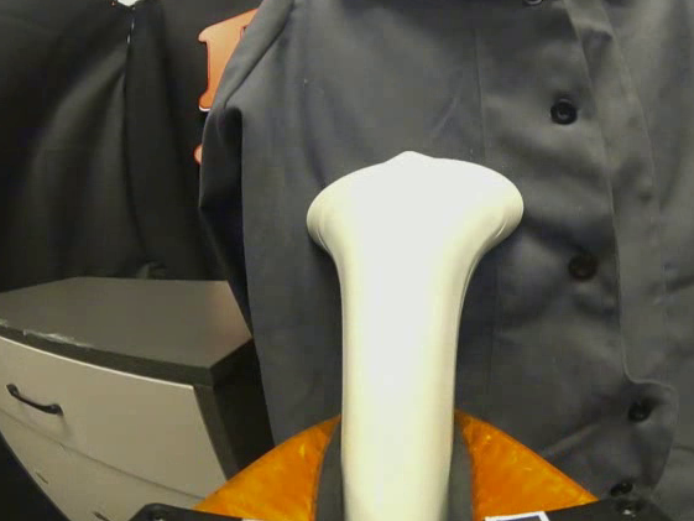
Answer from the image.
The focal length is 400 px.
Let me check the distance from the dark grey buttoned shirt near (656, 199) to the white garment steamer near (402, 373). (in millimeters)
186 millimeters
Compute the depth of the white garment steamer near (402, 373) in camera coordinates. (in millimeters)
115 millimeters
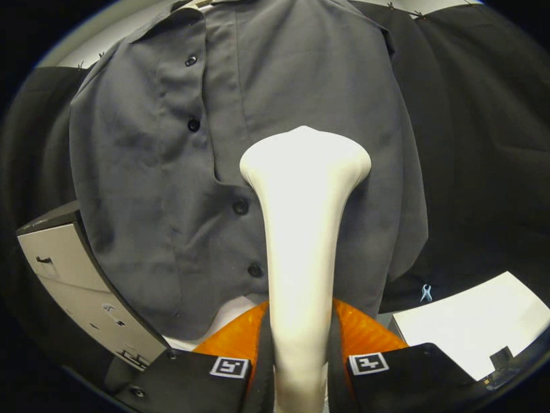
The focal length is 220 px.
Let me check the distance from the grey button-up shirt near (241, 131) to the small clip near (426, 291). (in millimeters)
1246 millimeters
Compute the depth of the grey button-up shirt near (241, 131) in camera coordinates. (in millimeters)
197 millimeters
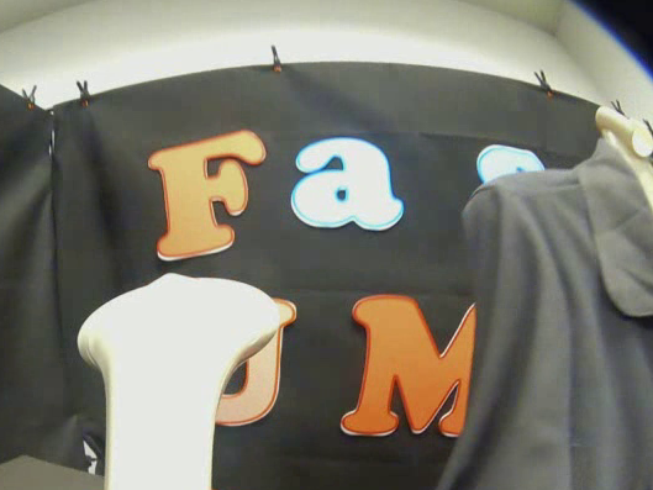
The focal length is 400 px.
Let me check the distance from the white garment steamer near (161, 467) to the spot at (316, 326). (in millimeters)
715 millimeters
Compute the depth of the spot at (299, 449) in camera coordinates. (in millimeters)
733 millimeters
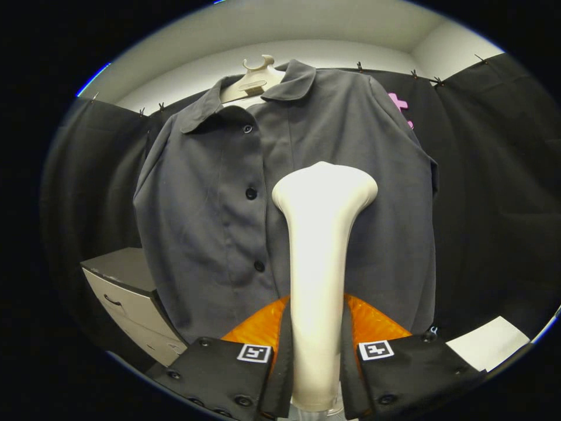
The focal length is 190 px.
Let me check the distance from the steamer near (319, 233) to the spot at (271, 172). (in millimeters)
121 millimeters
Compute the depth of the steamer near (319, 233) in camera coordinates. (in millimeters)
123 millimeters
